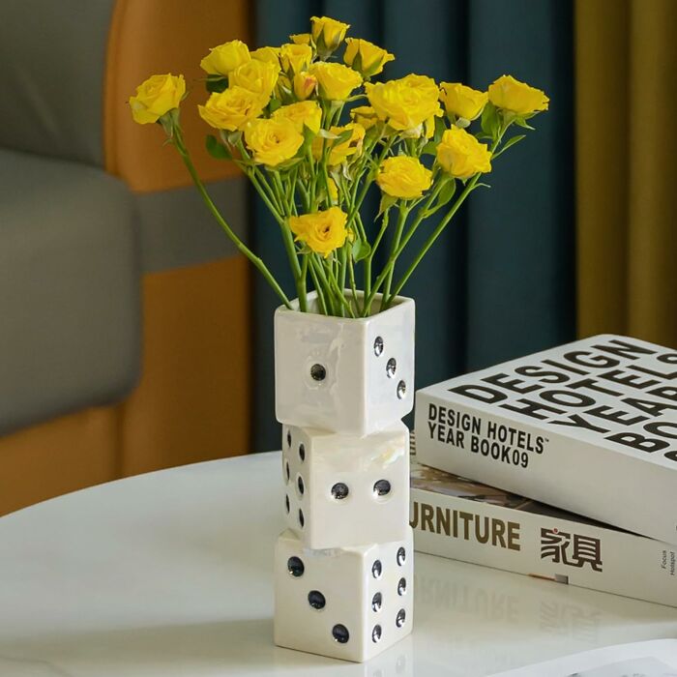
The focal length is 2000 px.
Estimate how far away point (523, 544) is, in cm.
147.8
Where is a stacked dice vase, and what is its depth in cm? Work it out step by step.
Pixel: (343, 480)
Opposite edges: (343, 657), (346, 320)
Size in pixels = √((346 − 343)² + (657 − 320)²) = 337 px
True size ≈ 22.5 cm
Distance from the camera = focal length × true size ÷ size in pixels = 2000 × 22.5 ÷ 337 = 133.5 cm
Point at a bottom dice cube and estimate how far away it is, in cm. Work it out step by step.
Pixel: (342, 597)
Opposite edges: (275, 602), (412, 593)
Size in pixels = √((412 − 275)² + (602 − 593)²) = 137 px
True size ≈ 9.3 cm
Distance from the camera = focal length × true size ÷ size in pixels = 2000 × 9.3 ÷ 137 = 135.8 cm
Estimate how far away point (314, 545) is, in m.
1.332
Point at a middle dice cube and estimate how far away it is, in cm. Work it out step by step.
Pixel: (346, 485)
Opposite edges: (283, 480), (408, 491)
Size in pixels = √((408 − 283)² + (491 − 480)²) = 125 px
True size ≈ 8.4 cm
Distance from the camera = focal length × true size ÷ size in pixels = 2000 × 8.4 ÷ 125 = 134.4 cm
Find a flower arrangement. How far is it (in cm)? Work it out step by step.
Pixel: (341, 153)
Opposite edges: (130, 103), (484, 185)
Size in pixels = √((484 − 130)² + (185 − 103)²) = 363 px
True size ≈ 23.2 cm
Distance from the camera = focal length × true size ÷ size in pixels = 2000 × 23.2 ÷ 363 = 127.8 cm
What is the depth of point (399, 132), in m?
1.271
